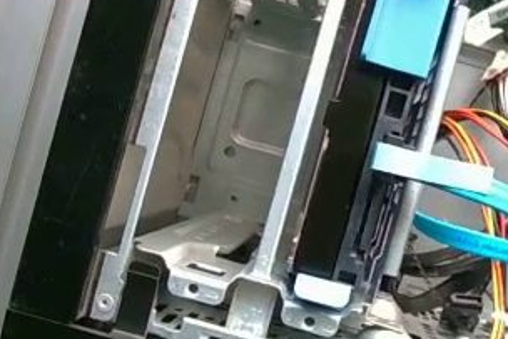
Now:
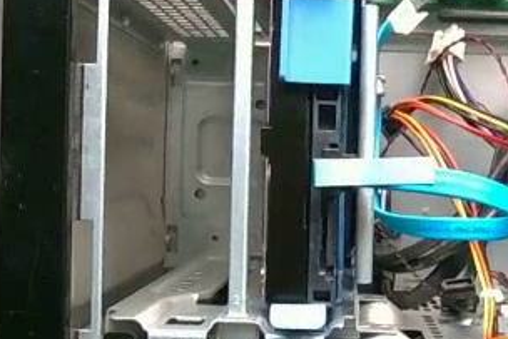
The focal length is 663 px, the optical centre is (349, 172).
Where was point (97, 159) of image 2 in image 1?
[166, 89]
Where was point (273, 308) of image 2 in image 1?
[299, 277]
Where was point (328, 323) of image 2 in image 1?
[348, 304]
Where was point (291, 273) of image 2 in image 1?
[323, 247]
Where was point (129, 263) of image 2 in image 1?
[152, 201]
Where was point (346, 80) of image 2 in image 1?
[424, 74]
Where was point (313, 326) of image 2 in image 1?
[334, 304]
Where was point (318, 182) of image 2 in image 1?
[375, 165]
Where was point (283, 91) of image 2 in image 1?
[359, 69]
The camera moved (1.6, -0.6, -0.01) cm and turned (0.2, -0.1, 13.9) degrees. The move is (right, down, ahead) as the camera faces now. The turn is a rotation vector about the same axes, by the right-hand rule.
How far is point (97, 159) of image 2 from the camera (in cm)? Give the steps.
In image 1: (166, 89)
Lens distortion: small
Without the rotation = (166, 89) rotated by (-0.2, 0.1, -13.9) degrees = (153, 138)
Shift in x = 153 - 97 = 56 px
Pixels from centre = 153 - 349 = -196 px
Depth = (focal length * move right - pixels from centre * move ahead) / shift = (663 * 1.6 - (-196) * (-0.01)) / 56 = (1060.8 - 1.96) / 56 = 1058.84 / 56 = 18.9 cm
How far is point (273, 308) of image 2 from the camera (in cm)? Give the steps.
In image 1: (299, 277)
Lens distortion: small
Without the rotation = (299, 277) rotated by (-0.2, 0.1, -13.9) degrees = (327, 288)
Shift in x = 327 - 273 = 54 px
Pixels from centre = 327 - 349 = -22 px
Depth = (focal length * move right - pixels from centre * move ahead) / shift = (663 * 1.6 - (-22) * (-0.01)) / 54 = (1060.8 - 0.22) / 54 = 1060.58 / 54 = 19.6 cm
